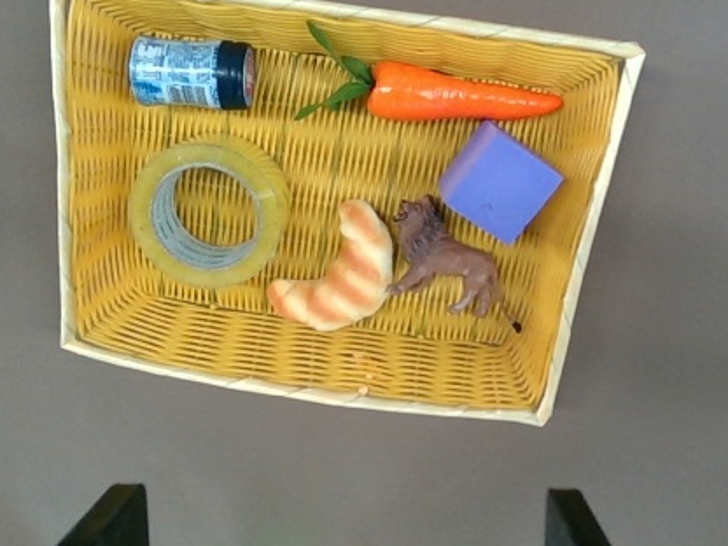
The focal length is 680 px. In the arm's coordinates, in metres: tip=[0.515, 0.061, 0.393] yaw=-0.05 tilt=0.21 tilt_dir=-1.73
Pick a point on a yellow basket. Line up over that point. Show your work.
Yellow basket: pixel (419, 359)
Going straight down, the gripper lands at: (388, 177)
Gap right in the picture ≈ 0.022 m
Gap up in the picture ≈ -0.149 m
Picture right, in the arm's axes = (cos(yaw), sin(yaw)) = (cos(-0.05), sin(-0.05)) = (0.999, -0.050)
Picture up, in the arm's axes = (-sin(yaw), cos(yaw)) = (0.050, 0.999)
Move = gap right × picture right + gap up × picture up = 0.022 × (0.999, -0.050) + (-0.149) × (0.050, 0.999) = (0.015, -0.150) m
Target = tip + move = (0.515, 0.061) + (0.015, -0.150) = (0.530, -0.089) m
Length of the move = √(0.015² + (-0.150)²) = 0.151 m
Lined up before the move (within 0.02 m)? 0.151 ≥ 0.02, so no
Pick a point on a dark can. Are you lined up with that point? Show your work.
Dark can: pixel (212, 72)
Going straight down, the gripper lands at: (388, 177)
Gap right in the picture ≈ -0.118 m
Gap up in the picture ≈ 0.084 m
Picture right, in the arm's axes = (cos(yaw), sin(yaw)) = (cos(-0.05), sin(-0.05)) = (0.999, -0.050)
Picture up, in the arm's axes = (-sin(yaw), cos(yaw)) = (0.050, 0.999)
Move = gap right × picture right + gap up × picture up = -0.118 × (0.999, -0.050) + 0.084 × (0.050, 0.999) = (-0.114, 0.090) m
Target = tip + move = (0.515, 0.061) + (-0.114, 0.090) = (0.401, 0.151) m
Length of the move = √((-0.114)² + 0.090²) = 0.145 m
Lined up (within 0.02 m)? 0.145 ≥ 0.02, so no
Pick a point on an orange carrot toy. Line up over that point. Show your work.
Orange carrot toy: pixel (403, 93)
Going straight down, the gripper lands at: (388, 177)
Gap right in the picture ≈ 0.012 m
Gap up in the picture ≈ 0.068 m
Picture right, in the arm's axes = (cos(yaw), sin(yaw)) = (cos(-0.05), sin(-0.05)) = (0.999, -0.050)
Picture up, in the arm's axes = (-sin(yaw), cos(yaw)) = (0.050, 0.999)
Move = gap right × picture right + gap up × picture up = 0.012 × (0.999, -0.050) + 0.068 × (0.050, 0.999) = (0.015, 0.067) m
Target = tip + move = (0.515, 0.061) + (0.015, 0.067) = (0.530, 0.128) m
Length of the move = √(0.015² + 0.067²) = 0.069 m
Lined up before the move (within 0.02 m)? 0.069 ≥ 0.02, so no
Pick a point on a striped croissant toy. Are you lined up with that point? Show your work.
Striped croissant toy: pixel (349, 294)
Going straight down, the gripper lands at: (388, 177)
Gap right in the picture ≈ -0.033 m
Gap up in the picture ≈ -0.086 m
Picture right, in the arm's axes = (cos(yaw), sin(yaw)) = (cos(-0.05), sin(-0.05)) = (0.999, -0.050)
Picture up, in the arm's axes = (-sin(yaw), cos(yaw)) = (0.050, 0.999)
Move = gap right × picture right + gap up × picture up = -0.033 × (0.999, -0.050) + (-0.086) × (0.050, 0.999) = (-0.037, -0.084) m
Target = tip + move = (0.515, 0.061) + (-0.037, -0.084) = (0.478, -0.023) m
Length of the move = √((-0.037)² + (-0.084)²) = 0.092 m
Lined up (within 0.02 m)? 0.092 ≥ 0.02, so no
